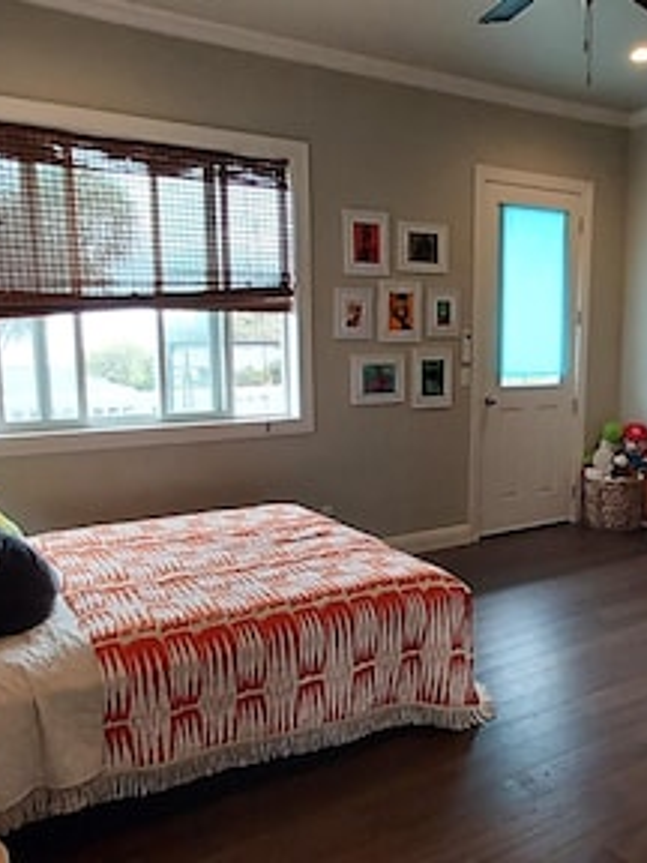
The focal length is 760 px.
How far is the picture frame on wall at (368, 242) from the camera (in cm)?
403.5
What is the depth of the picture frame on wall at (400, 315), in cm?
419.9
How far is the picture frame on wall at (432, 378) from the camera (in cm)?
437.9
